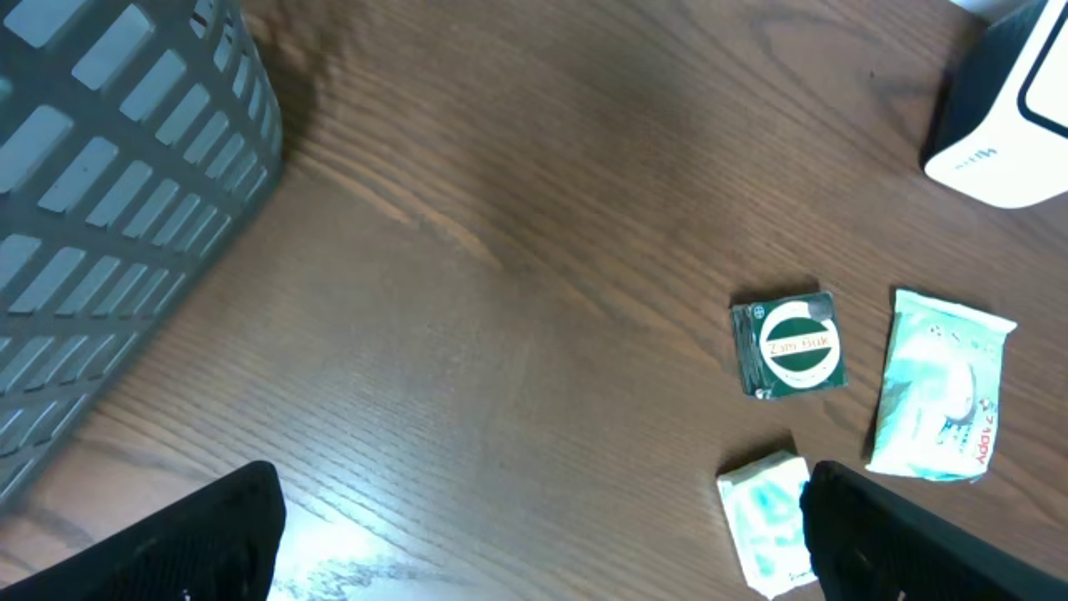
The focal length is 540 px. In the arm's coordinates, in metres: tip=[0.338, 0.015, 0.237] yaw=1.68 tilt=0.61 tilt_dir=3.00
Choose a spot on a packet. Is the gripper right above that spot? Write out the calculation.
Packet: at (937, 428)
Going straight down, the gripper lands at: (465, 409)
Gap right in the image ≈ 0.306 m
Gap up in the image ≈ -0.010 m
Image right, in the arm's axes = (cos(yaw), sin(yaw)) = (cos(1.68), sin(1.68)) = (-0.109, 0.994)
Image up, in the arm's axes = (-sin(yaw), cos(yaw)) = (-0.994, -0.109)
Move = gap right × image right + gap up × image up = 0.306 × (-0.109, 0.994) + (-0.010) × (-0.994, -0.109) = (-0.023, 0.305) m
Target = tip + move = (0.338, 0.015) + (-0.023, 0.305) = (0.315, 0.320) m
Distance to move = √((-0.023)² + 0.305²) = 0.306 m
Lined up (within 0.02 m)? 0.306 ≥ 0.02, so no
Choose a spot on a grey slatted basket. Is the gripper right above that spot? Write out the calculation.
Grey slatted basket: at (142, 117)
Going straight down, the gripper lands at: (465, 409)
Gap right in the image ≈ -0.115 m
Gap up in the image ≈ 0.102 m
Image right, in the arm's axes = (cos(yaw), sin(yaw)) = (cos(1.68), sin(1.68)) = (-0.109, 0.994)
Image up, in the arm's axes = (-sin(yaw), cos(yaw)) = (-0.994, -0.109)
Move = gap right × image right + gap up × image up = -0.115 × (-0.109, 0.994) + 0.102 × (-0.994, -0.109) = (-0.089, -0.125) m
Target = tip + move = (0.338, 0.015) + (-0.089, -0.125) = (0.249, -0.110) m
Distance to move = √((-0.089)² + (-0.125)²) = 0.153 m
Lined up (within 0.02 m)? 0.153 ≥ 0.02, so no
